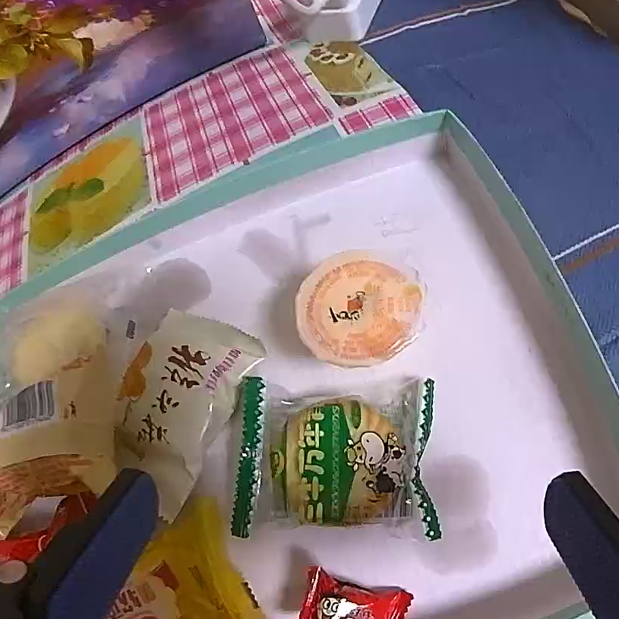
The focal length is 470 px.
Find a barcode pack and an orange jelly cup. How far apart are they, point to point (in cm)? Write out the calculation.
Barcode pack: pixel (43, 431), depth ≈ 15.2 cm
Orange jelly cup: pixel (362, 306), depth ≈ 17.5 cm
Offset across the image ≈ 13.3 cm
Depth offset = 17.5 - 15.2 = 2.3 cm
Straight-line distance = sqrt(offset across the image^2 + depth offset^2) = sqrt(13.3^2 + 2.3^2) = 13.5 cm
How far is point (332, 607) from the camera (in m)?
0.156
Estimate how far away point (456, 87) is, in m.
0.269
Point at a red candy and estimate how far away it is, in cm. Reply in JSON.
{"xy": [352, 610], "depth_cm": 15.7}
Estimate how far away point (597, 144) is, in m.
0.234
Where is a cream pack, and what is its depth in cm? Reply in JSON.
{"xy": [180, 401], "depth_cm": 19.5}
